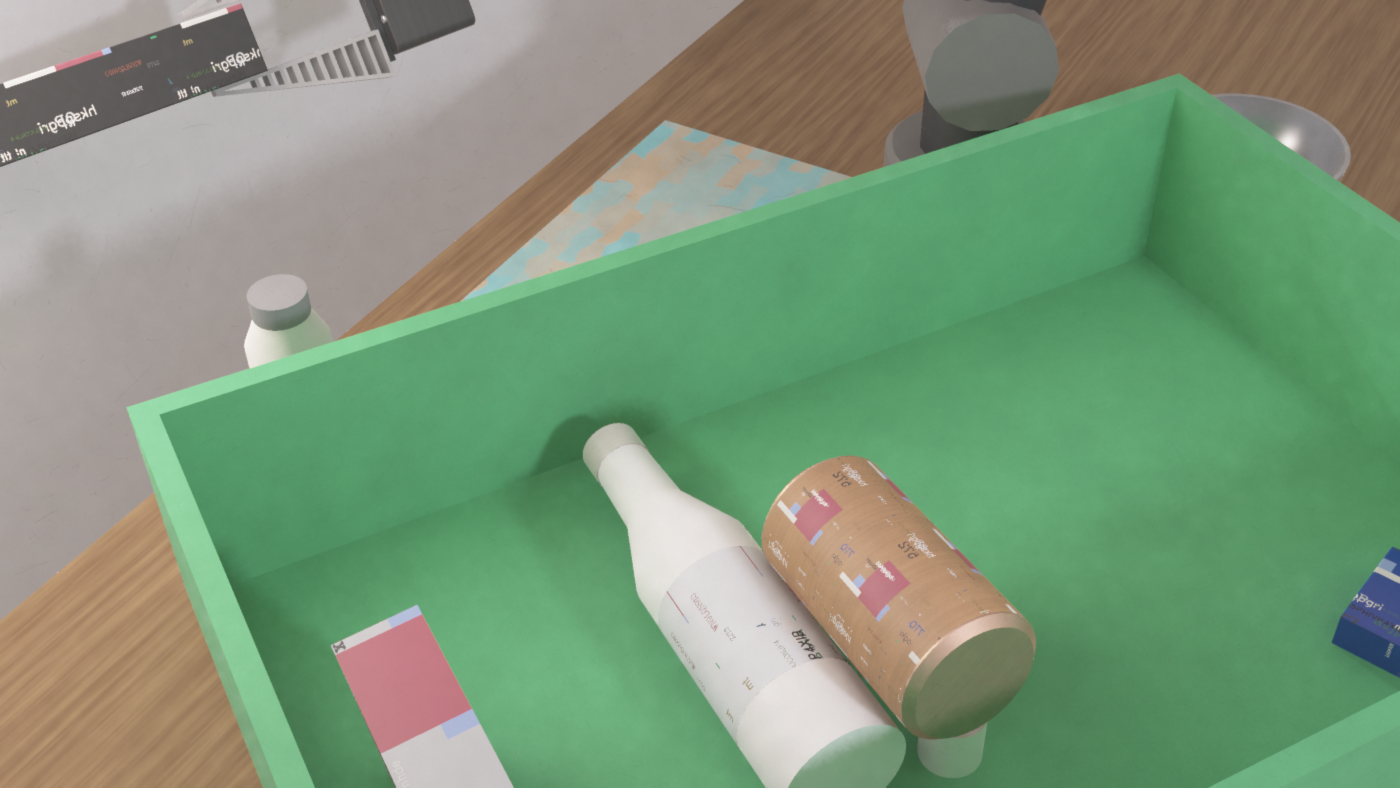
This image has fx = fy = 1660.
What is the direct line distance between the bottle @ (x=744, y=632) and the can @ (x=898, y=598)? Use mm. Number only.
78

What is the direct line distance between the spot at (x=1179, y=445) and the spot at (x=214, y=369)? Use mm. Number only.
693

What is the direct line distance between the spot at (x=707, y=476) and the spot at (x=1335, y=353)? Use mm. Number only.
343

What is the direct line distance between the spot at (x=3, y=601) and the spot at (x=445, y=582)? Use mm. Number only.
445

